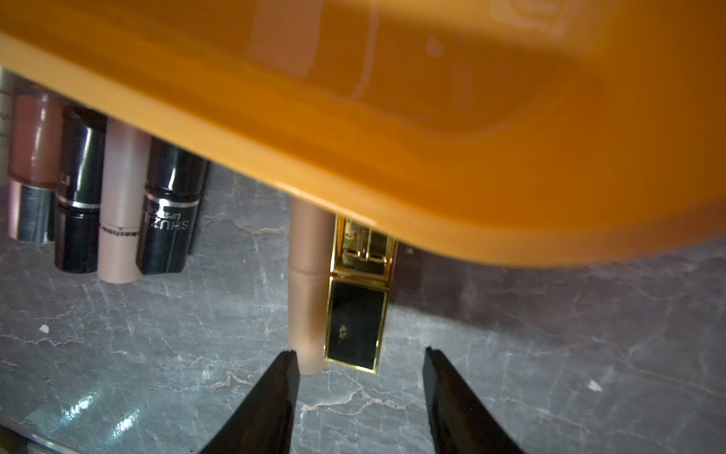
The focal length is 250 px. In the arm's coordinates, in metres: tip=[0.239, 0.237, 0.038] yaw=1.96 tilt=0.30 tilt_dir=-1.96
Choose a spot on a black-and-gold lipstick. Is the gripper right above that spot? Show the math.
Black-and-gold lipstick: at (356, 322)
Going straight down, the gripper lands at: (363, 353)
Gap right in the picture: about -0.003 m
Gap up in the picture: about 0.013 m
Picture right, in the arm's axes = (cos(yaw), sin(yaw)) = (cos(1.96), sin(1.96)) = (-0.379, 0.925)
Picture up, in the arm's axes = (-sin(yaw), cos(yaw)) = (-0.925, -0.379)
Move = gap right * picture right + gap up * picture up = -0.003 * (-0.379, 0.925) + 0.013 * (-0.925, -0.379) = (-0.011, -0.008) m
Target = tip + move = (0.239, 0.237) + (-0.011, -0.008) = (0.228, 0.229) m
Length of the move = sqrt((-0.011)^2 + (-0.008)^2) = 0.014 m
Lined up (within 0.02 m)? 0.014 < 0.02, so yes
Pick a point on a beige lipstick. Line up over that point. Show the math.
Beige lipstick: at (308, 283)
Going straight down, the gripper lands at: (363, 353)
Gap right in the picture: about -0.023 m
Gap up in the picture: about 0.026 m
Picture right, in the arm's axes = (cos(yaw), sin(yaw)) = (cos(1.96), sin(1.96)) = (-0.379, 0.925)
Picture up, in the arm's axes = (-sin(yaw), cos(yaw)) = (-0.925, -0.379)
Move = gap right * picture right + gap up * picture up = -0.023 * (-0.379, 0.925) + 0.026 * (-0.925, -0.379) = (-0.015, -0.031) m
Target = tip + move = (0.239, 0.237) + (-0.015, -0.031) = (0.224, 0.206) m
Length of the move = sqrt((-0.015)^2 + (-0.031)^2) = 0.034 m
Lined up to begin with (within 0.02 m)? 0.034 >= 0.02, so no
